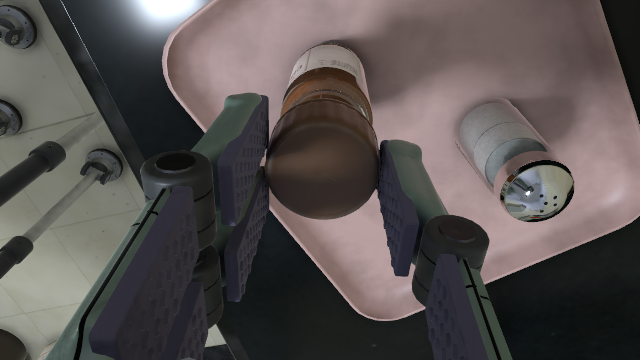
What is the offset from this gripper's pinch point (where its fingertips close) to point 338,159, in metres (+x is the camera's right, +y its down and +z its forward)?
(0.005, -0.008, 0.003)

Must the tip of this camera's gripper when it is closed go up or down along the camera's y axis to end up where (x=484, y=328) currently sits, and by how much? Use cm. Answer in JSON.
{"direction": "down", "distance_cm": 2.4}

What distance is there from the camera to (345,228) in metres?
0.313

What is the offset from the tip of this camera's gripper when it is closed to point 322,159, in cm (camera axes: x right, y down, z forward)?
(0.0, -0.8, 0.3)

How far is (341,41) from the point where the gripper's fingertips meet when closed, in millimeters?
141

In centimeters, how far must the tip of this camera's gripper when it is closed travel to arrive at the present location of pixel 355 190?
1.4

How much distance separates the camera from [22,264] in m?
1.370

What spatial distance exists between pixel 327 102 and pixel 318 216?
39mm

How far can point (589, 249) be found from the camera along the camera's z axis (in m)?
0.318

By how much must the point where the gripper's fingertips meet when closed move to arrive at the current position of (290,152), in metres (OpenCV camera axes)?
(-0.010, -0.011, 0.002)

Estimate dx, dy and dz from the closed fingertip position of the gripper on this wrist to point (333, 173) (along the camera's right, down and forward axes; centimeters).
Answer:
(0.4, -0.4, 0.5)

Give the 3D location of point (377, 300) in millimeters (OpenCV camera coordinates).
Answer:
(46, 96, 340)

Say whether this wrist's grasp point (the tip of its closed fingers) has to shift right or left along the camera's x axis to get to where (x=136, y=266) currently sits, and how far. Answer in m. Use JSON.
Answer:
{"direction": "left", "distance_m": 0.029}

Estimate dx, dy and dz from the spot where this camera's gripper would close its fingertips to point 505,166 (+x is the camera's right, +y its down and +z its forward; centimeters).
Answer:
(8.8, -0.8, 7.1)

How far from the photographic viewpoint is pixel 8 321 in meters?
1.506

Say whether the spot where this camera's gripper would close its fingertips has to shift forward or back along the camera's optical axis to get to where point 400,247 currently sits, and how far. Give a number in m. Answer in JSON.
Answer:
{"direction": "back", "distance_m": 0.026}

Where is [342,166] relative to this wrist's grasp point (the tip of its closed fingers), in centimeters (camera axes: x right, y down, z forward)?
(0.7, -0.6, 0.4)

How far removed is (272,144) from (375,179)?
35 millimetres

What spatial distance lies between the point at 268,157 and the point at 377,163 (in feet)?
0.115

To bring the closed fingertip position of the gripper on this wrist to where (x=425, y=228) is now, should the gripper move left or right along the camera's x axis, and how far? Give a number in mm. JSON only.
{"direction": "right", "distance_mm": 24}
